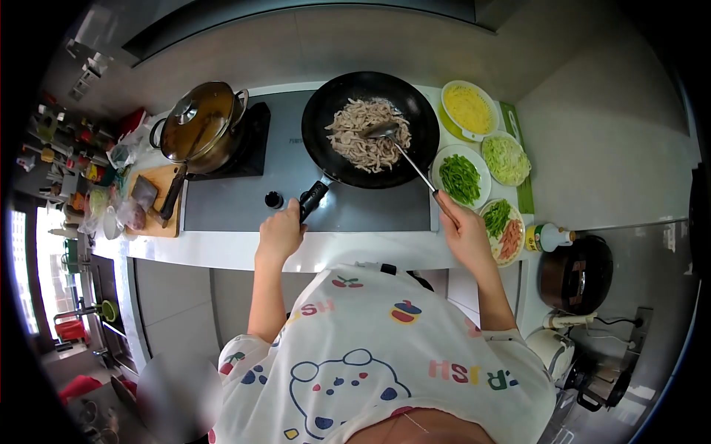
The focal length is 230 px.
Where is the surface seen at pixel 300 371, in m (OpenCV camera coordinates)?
(-0.066, 0.163, 0.201)

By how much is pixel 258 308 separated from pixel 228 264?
40.3 centimetres

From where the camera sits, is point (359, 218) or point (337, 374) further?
point (359, 218)

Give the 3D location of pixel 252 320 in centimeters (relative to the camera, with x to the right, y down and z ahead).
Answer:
(-19.2, 17.6, 34.4)

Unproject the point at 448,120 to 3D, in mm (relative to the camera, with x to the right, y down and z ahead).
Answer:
(264, -306, 609)

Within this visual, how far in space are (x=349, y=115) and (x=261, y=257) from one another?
0.411m

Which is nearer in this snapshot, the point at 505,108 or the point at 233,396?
the point at 233,396

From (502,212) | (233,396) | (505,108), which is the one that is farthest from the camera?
(505,108)

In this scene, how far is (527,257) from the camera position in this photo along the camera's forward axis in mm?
630

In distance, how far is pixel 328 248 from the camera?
607 millimetres

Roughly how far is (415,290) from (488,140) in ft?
1.869

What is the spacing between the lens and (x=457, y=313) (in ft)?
0.963

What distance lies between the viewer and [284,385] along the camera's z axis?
18.1 cm

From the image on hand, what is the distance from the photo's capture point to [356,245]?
2.002 ft

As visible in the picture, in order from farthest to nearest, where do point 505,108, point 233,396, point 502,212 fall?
point 505,108, point 502,212, point 233,396

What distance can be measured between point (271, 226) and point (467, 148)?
0.584 meters

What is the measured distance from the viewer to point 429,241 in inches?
24.84

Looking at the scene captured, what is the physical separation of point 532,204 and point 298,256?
0.799 m

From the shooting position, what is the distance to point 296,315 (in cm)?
29.2

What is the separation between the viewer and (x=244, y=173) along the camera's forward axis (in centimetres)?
56.0

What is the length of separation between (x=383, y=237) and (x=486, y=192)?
0.342 m

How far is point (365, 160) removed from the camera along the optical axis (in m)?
0.539
